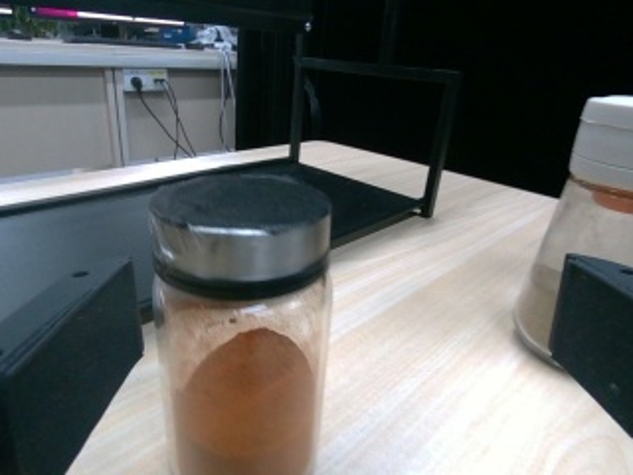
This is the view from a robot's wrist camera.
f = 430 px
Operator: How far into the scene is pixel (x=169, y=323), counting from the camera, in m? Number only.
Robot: 0.11
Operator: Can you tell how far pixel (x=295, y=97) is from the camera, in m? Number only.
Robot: 0.46
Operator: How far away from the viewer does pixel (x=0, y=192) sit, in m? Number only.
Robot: 0.42
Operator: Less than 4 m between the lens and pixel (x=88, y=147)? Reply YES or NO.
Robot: YES
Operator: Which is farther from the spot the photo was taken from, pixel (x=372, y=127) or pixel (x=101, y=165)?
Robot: pixel (x=101, y=165)
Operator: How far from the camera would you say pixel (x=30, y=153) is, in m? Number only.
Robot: 1.40
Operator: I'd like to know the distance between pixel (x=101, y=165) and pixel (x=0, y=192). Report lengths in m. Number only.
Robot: 1.28
